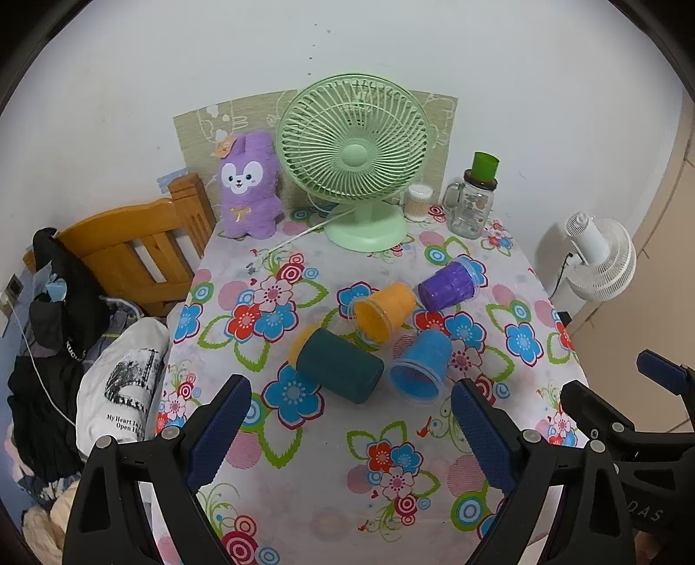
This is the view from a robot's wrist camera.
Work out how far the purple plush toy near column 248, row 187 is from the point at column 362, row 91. 11.7 inches
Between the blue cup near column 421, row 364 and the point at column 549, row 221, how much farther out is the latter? 15.5 inches
